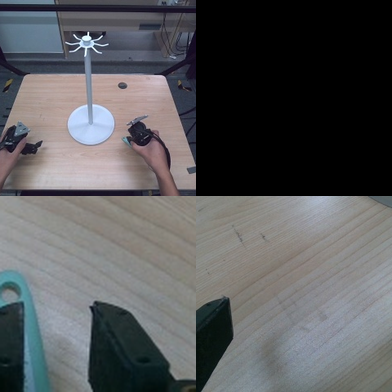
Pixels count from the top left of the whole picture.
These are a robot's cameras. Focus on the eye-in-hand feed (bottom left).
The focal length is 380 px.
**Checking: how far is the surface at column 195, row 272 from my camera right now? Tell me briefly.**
The camera is 15.5 cm from the surface at column 195, row 272.

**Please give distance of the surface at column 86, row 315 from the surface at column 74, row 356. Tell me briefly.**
Around 1.6 cm.

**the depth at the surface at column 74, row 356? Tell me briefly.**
13.6 cm, roughly.

